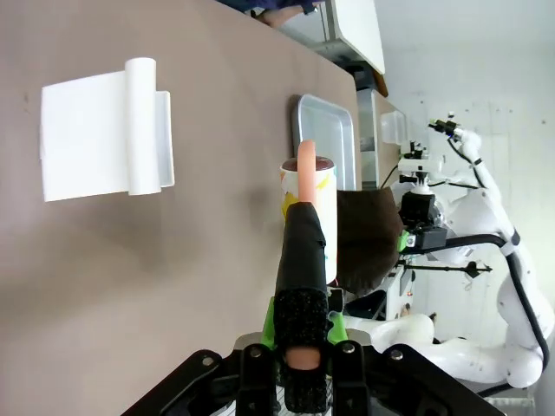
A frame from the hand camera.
How far from the camera would you say the roller near (310, 204) is? -> 7.0 inches.
The spot at (351, 38) is how far from the camera? -> 35.9 inches.
Tell me how far into the scene the spot at (39, 359) sits, measured from the camera. -> 8.1 inches.
What's the depth to the spot at (387, 67)? -> 128.8 inches.
